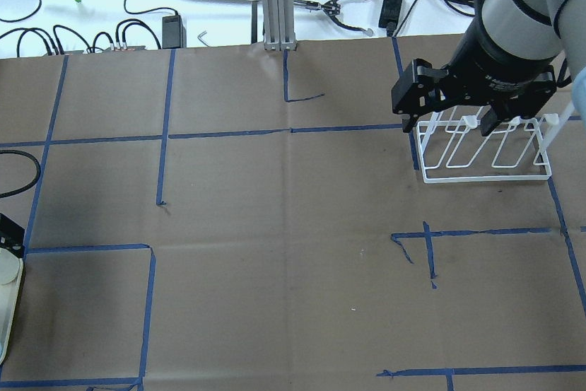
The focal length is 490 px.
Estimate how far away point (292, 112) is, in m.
1.001
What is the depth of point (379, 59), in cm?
104.0
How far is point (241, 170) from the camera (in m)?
0.950
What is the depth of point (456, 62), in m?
0.446
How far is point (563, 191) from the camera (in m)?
0.897
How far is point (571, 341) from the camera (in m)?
0.790
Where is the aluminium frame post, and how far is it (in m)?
(279, 16), 0.993 m
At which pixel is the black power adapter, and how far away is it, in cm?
(174, 34), 119.8 cm
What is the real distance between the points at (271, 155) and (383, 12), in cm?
52.1
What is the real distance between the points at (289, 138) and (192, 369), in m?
0.478
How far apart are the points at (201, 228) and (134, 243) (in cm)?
12.5
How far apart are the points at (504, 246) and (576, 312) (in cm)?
15.3
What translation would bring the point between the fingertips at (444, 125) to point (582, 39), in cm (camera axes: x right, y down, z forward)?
-1.7, 2.2, -28.5
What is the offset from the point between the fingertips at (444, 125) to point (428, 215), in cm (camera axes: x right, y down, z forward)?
7.9, 8.2, 32.3
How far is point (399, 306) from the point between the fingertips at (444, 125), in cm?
34.9
